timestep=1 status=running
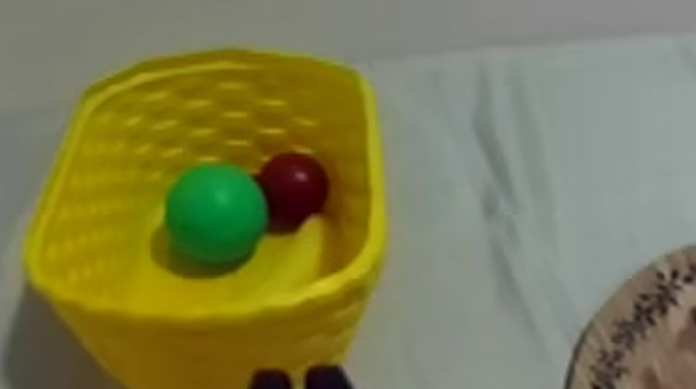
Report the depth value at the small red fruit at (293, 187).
~52.2 centimeters
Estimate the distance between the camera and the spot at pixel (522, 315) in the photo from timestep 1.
~47.3 centimeters
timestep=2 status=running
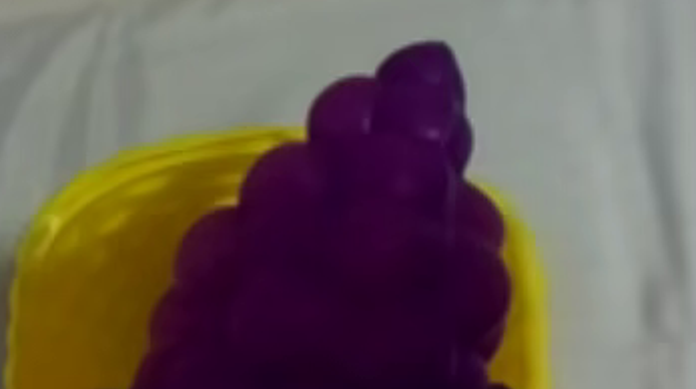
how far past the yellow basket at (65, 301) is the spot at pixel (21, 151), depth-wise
~12.6 centimeters
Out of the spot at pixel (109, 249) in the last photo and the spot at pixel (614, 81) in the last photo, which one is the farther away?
the spot at pixel (614, 81) in the last photo
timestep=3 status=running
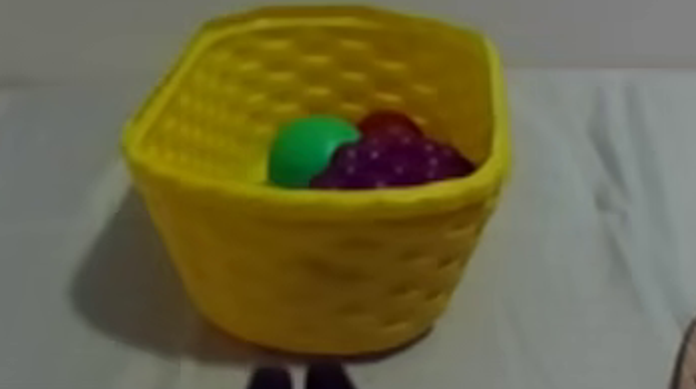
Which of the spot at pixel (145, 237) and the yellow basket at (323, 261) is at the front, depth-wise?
the yellow basket at (323, 261)
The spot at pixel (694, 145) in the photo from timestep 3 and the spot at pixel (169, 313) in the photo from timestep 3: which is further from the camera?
the spot at pixel (694, 145) in the photo from timestep 3
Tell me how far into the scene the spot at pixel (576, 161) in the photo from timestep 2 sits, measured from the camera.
~39.9 centimeters
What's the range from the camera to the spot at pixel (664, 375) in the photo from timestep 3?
~36.9 centimeters
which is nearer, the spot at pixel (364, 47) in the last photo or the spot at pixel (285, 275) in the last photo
the spot at pixel (285, 275) in the last photo
